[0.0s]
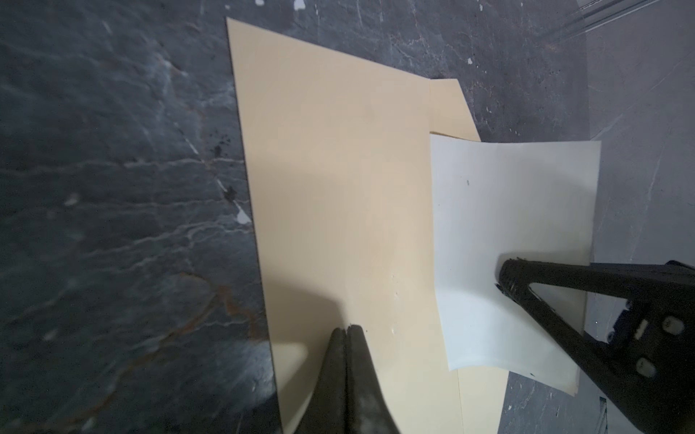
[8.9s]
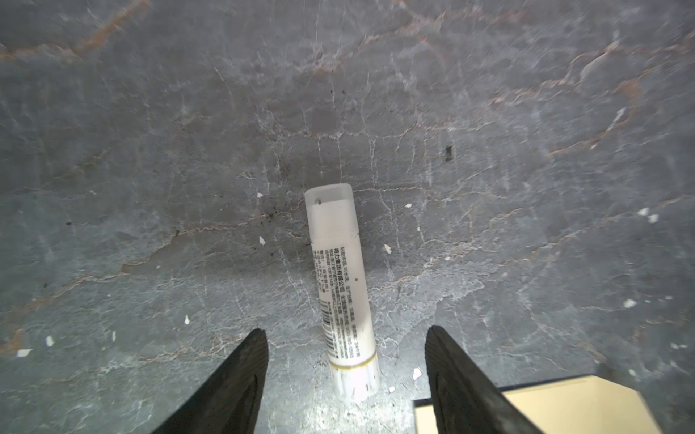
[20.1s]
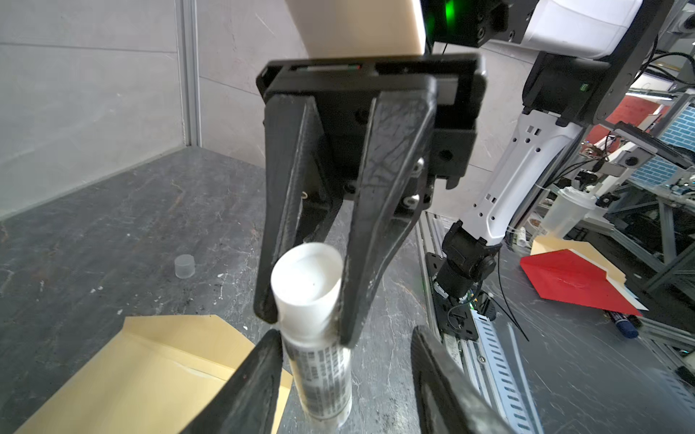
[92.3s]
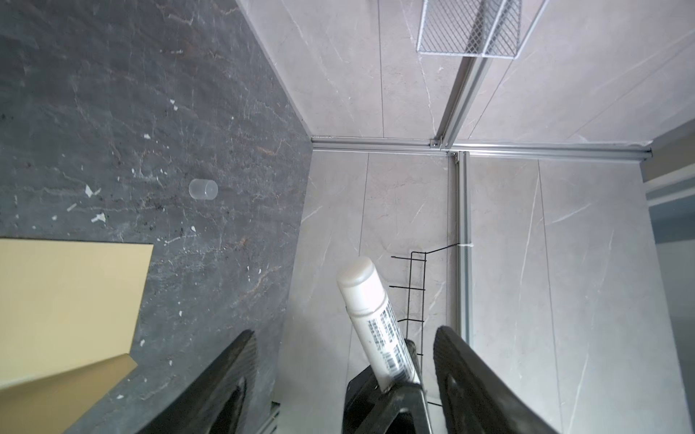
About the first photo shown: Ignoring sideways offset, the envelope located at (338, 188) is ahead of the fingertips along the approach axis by 3.0 cm.
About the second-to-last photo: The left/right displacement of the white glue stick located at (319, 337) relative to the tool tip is 0.8 cm to the left.
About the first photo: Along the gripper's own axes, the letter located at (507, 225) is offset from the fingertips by 9.6 cm to the right, 1.4 cm up and 6.1 cm forward.
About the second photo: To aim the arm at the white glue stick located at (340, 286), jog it 0.2 cm to the left and 0.4 cm up.
